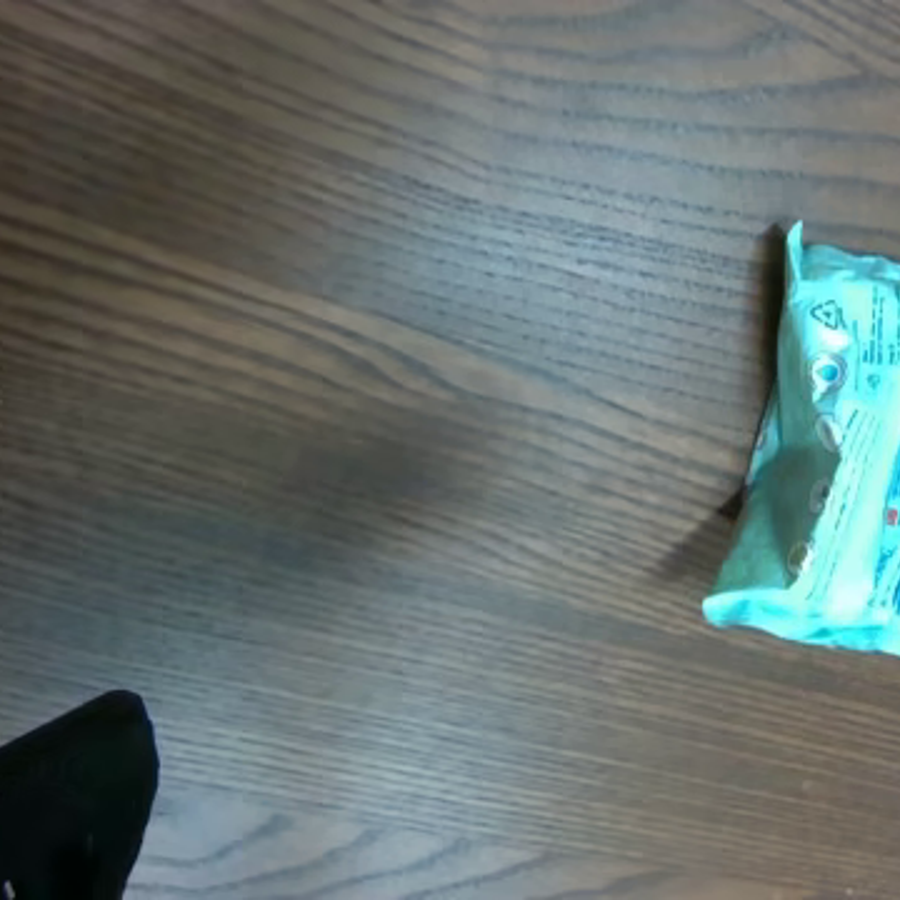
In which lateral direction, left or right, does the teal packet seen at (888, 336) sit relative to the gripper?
Right.

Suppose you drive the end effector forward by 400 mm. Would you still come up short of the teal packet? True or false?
False.

